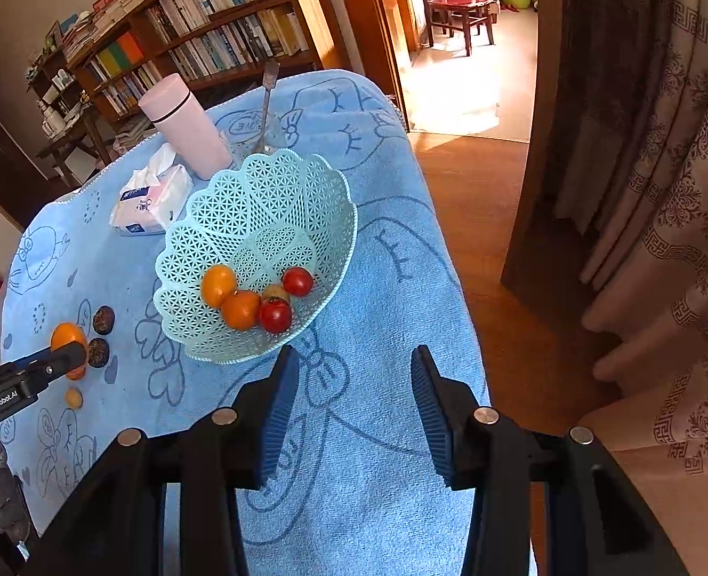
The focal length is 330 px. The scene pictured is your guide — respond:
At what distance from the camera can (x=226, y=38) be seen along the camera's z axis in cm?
97.7

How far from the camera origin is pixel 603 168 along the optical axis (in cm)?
69.4

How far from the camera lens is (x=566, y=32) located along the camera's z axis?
317 mm

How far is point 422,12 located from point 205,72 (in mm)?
1900

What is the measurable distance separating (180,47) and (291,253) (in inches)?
57.39

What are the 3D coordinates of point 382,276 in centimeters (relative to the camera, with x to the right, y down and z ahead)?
(2.3, -0.9, 26.1)

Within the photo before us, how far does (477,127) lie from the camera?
56.12 inches

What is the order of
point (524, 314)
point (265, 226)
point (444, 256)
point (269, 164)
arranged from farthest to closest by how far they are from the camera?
point (524, 314)
point (265, 226)
point (269, 164)
point (444, 256)

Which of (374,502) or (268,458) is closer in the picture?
(268,458)

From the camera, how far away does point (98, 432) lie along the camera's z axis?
28.4cm

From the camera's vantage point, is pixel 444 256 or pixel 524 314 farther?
pixel 524 314

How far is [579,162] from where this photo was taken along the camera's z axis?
752mm

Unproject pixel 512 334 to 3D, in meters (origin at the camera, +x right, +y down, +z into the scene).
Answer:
(0.461, 0.140, 0.872)

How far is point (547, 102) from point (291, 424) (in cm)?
60.1

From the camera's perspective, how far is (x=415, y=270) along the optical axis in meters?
0.253

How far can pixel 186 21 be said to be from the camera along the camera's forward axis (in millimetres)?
897

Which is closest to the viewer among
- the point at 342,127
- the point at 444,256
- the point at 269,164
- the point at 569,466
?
the point at 569,466

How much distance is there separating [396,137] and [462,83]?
183.1cm

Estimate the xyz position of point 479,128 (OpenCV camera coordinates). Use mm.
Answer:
(635, -793, 1422)

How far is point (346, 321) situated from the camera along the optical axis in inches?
10.52

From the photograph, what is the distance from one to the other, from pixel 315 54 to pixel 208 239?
37.39 inches

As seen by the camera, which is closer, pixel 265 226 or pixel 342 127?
pixel 265 226

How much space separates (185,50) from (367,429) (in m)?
1.624
